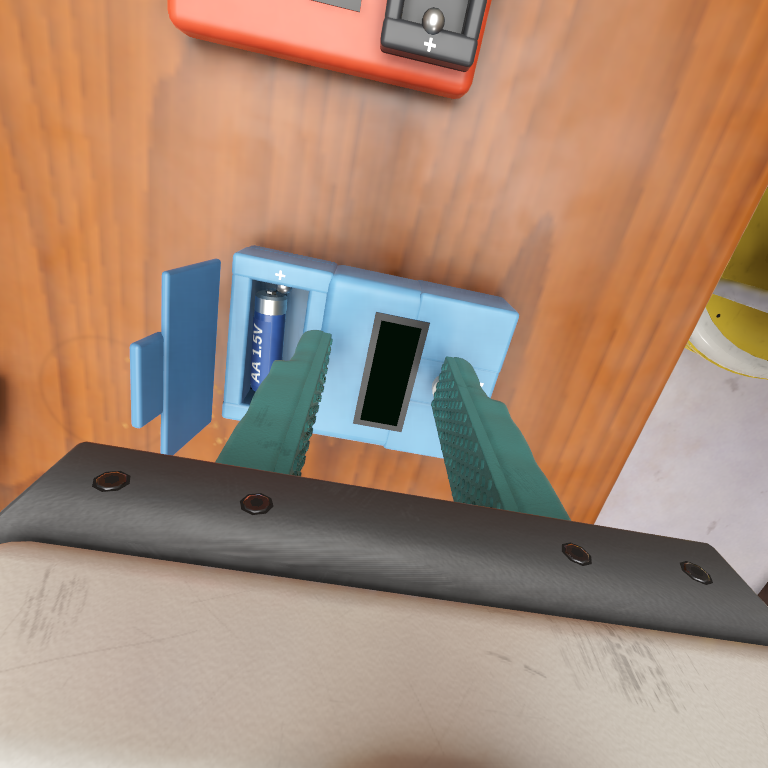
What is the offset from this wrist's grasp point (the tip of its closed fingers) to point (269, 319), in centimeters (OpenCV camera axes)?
(-5.1, -2.4, 1.6)

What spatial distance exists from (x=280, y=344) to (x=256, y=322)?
0.015m

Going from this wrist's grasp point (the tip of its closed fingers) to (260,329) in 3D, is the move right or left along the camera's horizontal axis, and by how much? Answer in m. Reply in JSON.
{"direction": "left", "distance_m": 0.055}

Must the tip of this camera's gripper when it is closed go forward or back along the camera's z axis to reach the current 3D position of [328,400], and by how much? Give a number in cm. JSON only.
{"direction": "forward", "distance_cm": 2.7}

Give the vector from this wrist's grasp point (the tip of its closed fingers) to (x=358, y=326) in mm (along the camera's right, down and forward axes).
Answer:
(-11, -20, 12)

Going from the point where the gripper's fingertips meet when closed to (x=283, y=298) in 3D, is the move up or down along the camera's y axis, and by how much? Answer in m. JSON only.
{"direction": "up", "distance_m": 0.033}

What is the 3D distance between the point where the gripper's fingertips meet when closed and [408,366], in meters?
0.022

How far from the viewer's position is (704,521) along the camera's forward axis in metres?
1.248

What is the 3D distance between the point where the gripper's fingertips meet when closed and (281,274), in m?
0.059

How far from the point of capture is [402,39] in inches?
6.18

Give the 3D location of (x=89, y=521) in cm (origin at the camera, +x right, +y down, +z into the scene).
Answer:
(-3.8, 1.8, 5.8)

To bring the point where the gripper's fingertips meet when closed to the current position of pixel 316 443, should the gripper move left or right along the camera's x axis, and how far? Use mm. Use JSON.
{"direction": "left", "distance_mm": 38}

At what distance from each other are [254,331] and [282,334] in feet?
0.041

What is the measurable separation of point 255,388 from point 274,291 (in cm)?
4.8

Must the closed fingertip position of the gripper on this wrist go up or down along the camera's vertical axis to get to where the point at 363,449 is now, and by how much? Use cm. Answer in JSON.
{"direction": "down", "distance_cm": 4.3}

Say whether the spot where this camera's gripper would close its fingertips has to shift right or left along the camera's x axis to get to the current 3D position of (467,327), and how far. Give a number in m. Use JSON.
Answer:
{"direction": "right", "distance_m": 0.037}

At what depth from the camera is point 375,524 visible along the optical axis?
0.224 ft

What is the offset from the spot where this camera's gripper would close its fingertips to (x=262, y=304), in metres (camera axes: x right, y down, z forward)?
(-0.053, -0.030, 0.013)

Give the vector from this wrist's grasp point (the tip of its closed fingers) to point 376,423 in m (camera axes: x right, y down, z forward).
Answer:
(-0.003, 0.024, 0.031)

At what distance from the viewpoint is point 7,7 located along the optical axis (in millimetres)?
175
